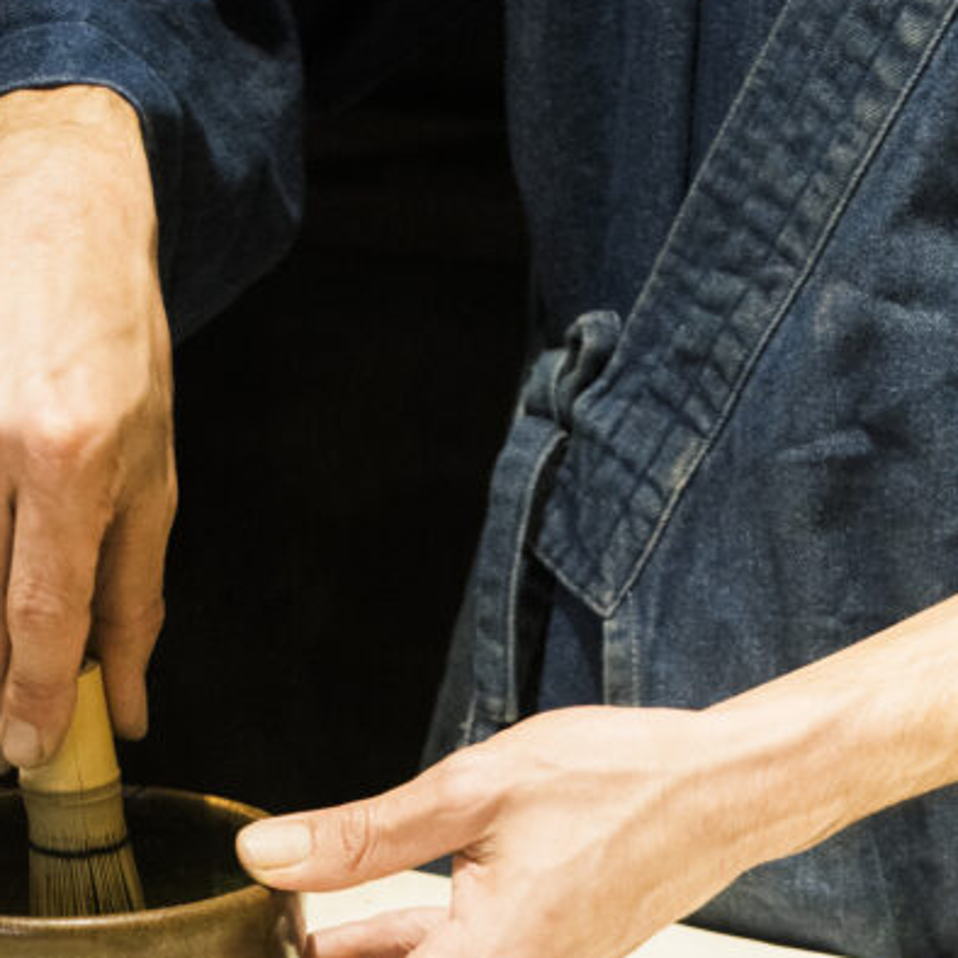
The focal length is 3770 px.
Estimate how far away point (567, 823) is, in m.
1.04
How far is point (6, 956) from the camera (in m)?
0.99
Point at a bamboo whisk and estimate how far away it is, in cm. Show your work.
Pixel: (79, 818)
Endpoints: (76, 917), (83, 665)
Size in pixels = √((83 - 76)² + (917 - 665)²) = 252 px
Actual size ≈ 7.2 cm
Distance from the camera = focal length · actual size / size in pixels = 3770 · 7.2 / 252 = 107.7 cm
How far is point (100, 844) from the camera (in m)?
1.06
